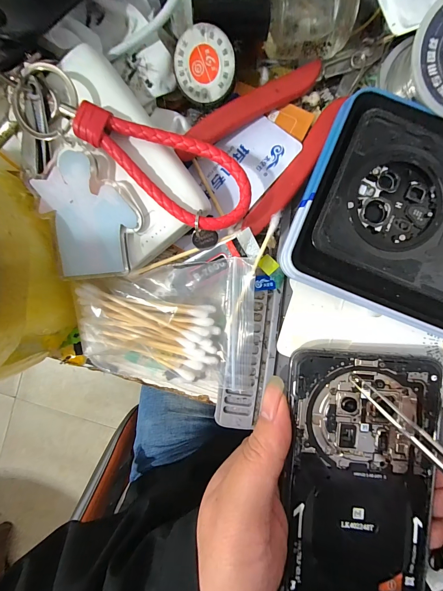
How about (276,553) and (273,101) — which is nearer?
(276,553)

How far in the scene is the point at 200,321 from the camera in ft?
0.50

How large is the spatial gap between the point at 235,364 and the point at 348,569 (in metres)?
0.12

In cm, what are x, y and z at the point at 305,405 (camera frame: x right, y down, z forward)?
(4.3, 5.6, 13.8)

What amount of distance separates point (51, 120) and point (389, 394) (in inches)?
8.46

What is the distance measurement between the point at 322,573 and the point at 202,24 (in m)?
0.28

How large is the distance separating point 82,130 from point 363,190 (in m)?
0.14

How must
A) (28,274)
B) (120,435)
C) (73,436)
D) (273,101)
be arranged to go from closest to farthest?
(28,274)
(273,101)
(120,435)
(73,436)

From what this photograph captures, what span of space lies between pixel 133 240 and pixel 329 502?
0.554 feet

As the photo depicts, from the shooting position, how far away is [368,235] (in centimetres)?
13.5

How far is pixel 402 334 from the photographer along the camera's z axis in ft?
0.48

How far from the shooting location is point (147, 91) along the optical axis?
0.15 metres

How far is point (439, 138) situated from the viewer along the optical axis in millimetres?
133

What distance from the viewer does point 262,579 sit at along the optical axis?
115mm

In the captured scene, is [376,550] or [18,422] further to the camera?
[18,422]

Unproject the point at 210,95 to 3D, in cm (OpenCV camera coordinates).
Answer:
(-0.6, -10.5, 14.1)

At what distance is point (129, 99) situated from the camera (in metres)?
0.13

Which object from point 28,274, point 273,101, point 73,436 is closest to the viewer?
point 28,274

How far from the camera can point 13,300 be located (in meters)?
0.12

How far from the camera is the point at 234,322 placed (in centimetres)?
15.4

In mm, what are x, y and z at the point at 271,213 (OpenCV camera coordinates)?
(27, -44, 144)

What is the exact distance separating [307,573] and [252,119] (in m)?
0.24
